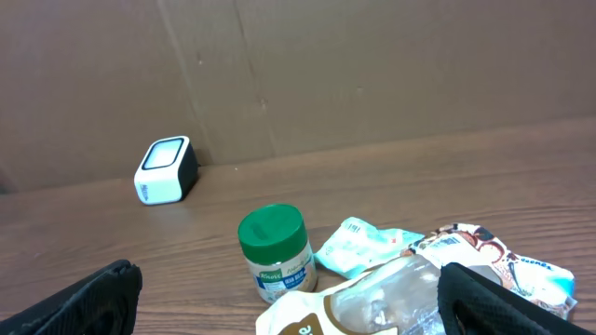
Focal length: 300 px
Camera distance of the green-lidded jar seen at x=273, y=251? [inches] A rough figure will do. 11
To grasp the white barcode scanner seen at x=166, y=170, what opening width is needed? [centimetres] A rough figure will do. 12
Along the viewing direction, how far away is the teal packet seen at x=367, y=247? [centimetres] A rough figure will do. 33
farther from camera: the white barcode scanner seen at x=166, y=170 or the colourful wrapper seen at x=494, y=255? white barcode scanner
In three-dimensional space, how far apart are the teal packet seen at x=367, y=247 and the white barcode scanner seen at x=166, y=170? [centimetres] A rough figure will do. 39
